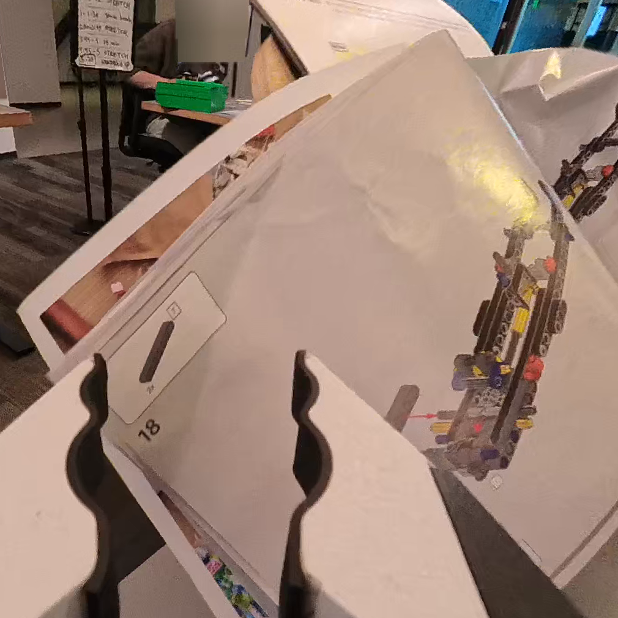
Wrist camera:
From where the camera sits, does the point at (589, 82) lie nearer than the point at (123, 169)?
yes

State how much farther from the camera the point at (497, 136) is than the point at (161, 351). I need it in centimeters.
8.6

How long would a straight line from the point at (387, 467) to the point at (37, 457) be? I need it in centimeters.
6.6

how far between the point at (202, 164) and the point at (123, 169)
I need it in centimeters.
472.2

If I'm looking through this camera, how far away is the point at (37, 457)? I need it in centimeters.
8.1

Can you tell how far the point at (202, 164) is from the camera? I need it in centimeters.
19.5

